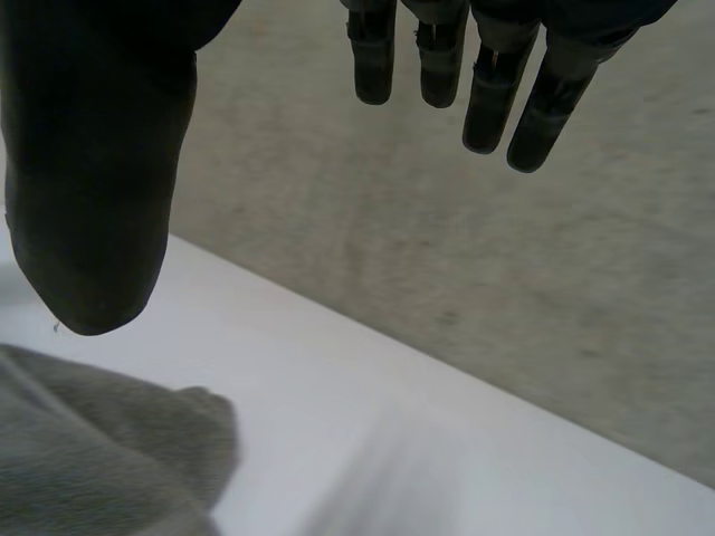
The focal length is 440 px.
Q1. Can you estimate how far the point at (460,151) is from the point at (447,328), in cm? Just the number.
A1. 27.2

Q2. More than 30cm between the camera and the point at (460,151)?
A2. yep

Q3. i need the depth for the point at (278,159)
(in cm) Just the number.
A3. 75.8

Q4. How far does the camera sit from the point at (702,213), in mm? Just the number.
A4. 543

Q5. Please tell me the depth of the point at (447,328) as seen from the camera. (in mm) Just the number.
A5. 693

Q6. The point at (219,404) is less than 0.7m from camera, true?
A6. yep

